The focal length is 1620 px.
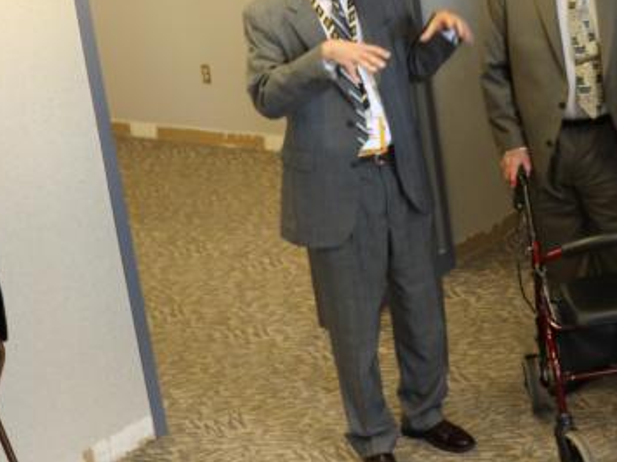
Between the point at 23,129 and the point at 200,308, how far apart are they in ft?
6.60

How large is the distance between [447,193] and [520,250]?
6.12 ft

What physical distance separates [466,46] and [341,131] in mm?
2344

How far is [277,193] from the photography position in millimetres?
8642

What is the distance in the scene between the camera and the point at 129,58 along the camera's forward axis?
10359 mm

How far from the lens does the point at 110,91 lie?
419 inches

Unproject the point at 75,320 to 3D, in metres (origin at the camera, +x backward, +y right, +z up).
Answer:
(-5.36, -0.76, -0.29)

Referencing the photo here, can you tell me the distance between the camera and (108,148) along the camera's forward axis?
543 centimetres

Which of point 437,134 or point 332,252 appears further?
point 437,134

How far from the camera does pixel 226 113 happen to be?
9815 mm

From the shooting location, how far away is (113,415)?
5.52 meters

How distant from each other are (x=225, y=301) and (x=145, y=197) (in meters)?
2.08

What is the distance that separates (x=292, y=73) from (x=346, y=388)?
1.06 m

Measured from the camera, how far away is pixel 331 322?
5.04 m

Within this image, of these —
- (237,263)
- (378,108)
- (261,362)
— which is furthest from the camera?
(237,263)

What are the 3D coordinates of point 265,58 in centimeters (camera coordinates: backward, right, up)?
(-482, -13, 52)

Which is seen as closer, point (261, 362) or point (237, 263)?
point (261, 362)

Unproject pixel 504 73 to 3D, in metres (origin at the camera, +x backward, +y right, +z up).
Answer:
(-5.42, 0.66, 0.53)

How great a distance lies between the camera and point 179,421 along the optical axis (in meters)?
5.80

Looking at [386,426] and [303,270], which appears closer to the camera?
[386,426]

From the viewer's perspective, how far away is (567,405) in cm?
529

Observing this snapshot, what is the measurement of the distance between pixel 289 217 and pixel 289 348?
1457 mm

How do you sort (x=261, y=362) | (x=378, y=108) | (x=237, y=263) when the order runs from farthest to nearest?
(x=237, y=263), (x=261, y=362), (x=378, y=108)
